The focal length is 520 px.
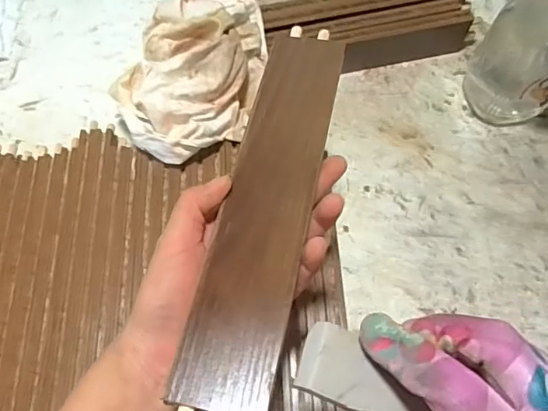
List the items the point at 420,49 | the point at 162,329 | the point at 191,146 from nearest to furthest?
the point at 162,329 → the point at 191,146 → the point at 420,49

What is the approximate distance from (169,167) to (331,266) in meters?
0.167

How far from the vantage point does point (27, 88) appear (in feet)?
1.823

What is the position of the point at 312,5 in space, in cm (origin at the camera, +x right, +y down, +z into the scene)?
(4.1, -21.3, 55.1)

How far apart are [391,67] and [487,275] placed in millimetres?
246

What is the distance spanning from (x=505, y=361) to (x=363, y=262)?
0.888 feet

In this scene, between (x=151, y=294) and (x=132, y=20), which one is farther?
(x=132, y=20)

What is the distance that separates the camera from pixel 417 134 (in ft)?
1.783

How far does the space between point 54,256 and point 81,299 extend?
46mm

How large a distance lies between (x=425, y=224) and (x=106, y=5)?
0.453 metres

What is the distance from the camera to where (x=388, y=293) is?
1.553 ft

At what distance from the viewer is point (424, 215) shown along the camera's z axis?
1.656 ft

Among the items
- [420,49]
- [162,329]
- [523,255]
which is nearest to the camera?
[162,329]

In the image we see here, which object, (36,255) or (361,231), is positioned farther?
(361,231)

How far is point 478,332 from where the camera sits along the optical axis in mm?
216

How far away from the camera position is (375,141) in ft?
1.769

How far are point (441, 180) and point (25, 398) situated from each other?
0.410 meters

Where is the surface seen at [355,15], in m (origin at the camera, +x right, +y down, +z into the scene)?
(0.085, -0.201, 0.548)

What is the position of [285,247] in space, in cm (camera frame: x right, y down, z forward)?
(0.6, 2.2, 28.0)

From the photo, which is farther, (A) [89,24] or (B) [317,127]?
(A) [89,24]

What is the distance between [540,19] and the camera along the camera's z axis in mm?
435

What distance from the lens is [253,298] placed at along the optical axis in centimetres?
26.7

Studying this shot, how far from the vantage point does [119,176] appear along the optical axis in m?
0.458
